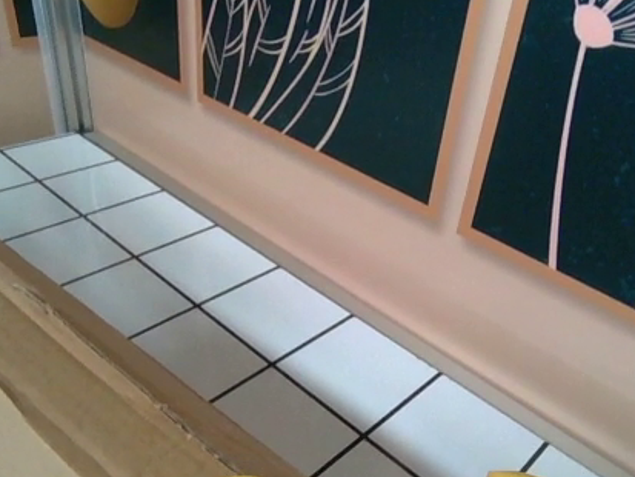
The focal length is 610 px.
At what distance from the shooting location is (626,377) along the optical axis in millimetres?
416

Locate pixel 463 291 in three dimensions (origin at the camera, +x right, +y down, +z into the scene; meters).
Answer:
(0.123, 0.045, 0.501)

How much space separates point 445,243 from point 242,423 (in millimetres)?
216

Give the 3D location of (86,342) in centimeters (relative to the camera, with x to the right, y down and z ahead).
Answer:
(-9.8, 4.4, 26.3)

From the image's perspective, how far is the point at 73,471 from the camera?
213 mm

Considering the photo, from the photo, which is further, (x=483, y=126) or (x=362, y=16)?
(x=362, y=16)

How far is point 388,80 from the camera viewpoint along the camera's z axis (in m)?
0.49

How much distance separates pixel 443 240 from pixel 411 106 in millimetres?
111

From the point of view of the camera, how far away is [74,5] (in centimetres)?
80.8

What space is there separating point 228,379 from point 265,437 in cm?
6.5

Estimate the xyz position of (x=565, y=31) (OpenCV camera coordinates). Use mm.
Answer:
(157, -131, 381)

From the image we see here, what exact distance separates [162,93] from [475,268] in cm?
44.2

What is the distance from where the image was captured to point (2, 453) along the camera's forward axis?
0.873ft

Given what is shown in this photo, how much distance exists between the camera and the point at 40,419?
231 mm

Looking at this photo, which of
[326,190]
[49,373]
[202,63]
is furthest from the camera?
[202,63]

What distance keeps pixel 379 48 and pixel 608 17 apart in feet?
0.59

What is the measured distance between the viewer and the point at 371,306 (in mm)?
563

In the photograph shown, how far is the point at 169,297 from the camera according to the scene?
0.56 meters

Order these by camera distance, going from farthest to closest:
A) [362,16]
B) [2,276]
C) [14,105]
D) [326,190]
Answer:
1. [14,105]
2. [326,190]
3. [362,16]
4. [2,276]

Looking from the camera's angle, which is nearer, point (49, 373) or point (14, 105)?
point (49, 373)

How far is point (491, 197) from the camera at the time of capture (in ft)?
1.50

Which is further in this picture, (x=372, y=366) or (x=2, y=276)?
(x=372, y=366)

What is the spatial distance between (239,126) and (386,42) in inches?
8.61
